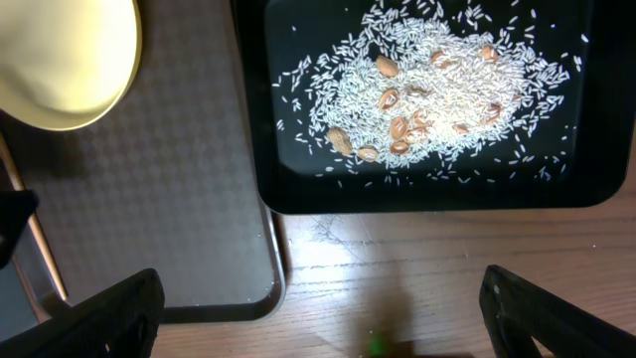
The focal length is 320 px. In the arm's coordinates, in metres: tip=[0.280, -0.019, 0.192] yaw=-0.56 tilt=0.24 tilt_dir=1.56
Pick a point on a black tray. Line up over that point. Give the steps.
Black tray: pixel (597, 109)
Going straight down, the gripper lands at: (344, 165)
Offset right in the image ≈ 0.193 m
Offset up in the image ≈ 0.052 m
Image right, in the arm's axes = (cos(yaw), sin(yaw)) = (cos(-0.56), sin(-0.56)) = (0.847, -0.531)
Image up, in the arm's axes = (-sin(yaw), cos(yaw)) = (0.531, 0.847)
Move = offset right × image right + offset up × image up = 0.193 × (0.847, -0.531) + 0.052 × (0.531, 0.847) = (0.191, -0.058) m
Goal = tip + move = (0.280, -0.019) + (0.191, -0.058) = (0.471, -0.077) m
Length of the move = √(0.191² + (-0.058)²) = 0.200 m
Lined up before the move (within 0.02 m)? 0.200 ≥ 0.02, so no
